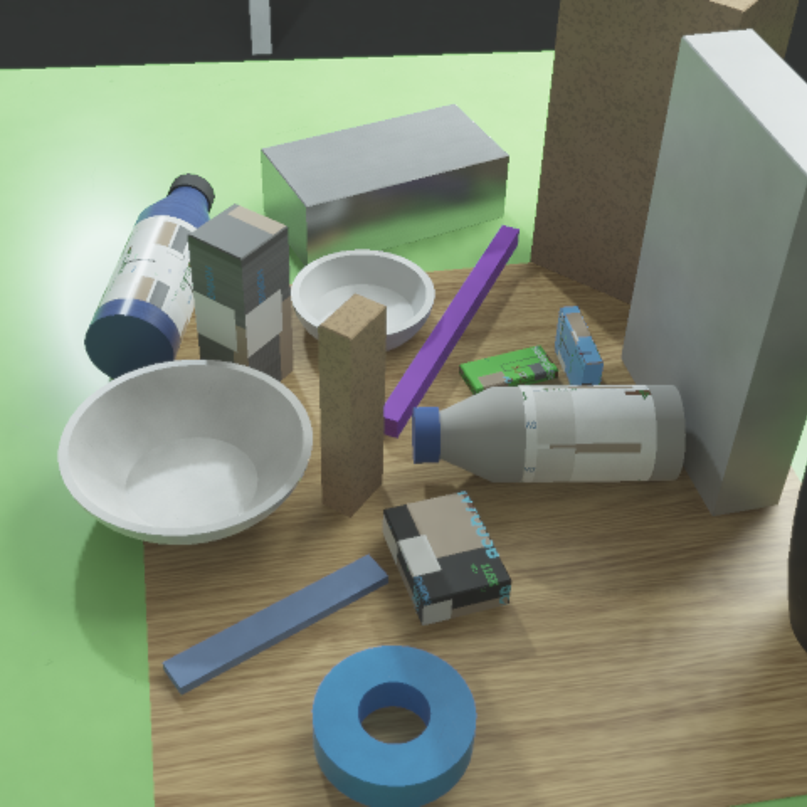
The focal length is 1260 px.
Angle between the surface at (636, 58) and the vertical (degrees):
0°
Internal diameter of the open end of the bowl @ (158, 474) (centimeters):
12.0 centimetres
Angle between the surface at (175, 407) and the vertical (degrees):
45°
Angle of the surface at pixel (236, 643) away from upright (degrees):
90°
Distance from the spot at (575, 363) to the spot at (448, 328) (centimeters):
8.2 centimetres
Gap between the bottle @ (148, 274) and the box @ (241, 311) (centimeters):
1.2 centimetres
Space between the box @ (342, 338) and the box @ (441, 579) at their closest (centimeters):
1.9 centimetres
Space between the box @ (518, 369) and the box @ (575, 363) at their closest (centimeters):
0.5 centimetres
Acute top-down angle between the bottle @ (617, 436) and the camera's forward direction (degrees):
86°
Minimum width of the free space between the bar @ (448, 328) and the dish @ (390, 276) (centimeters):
0.7 centimetres
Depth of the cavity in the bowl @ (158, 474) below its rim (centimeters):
3.1 centimetres
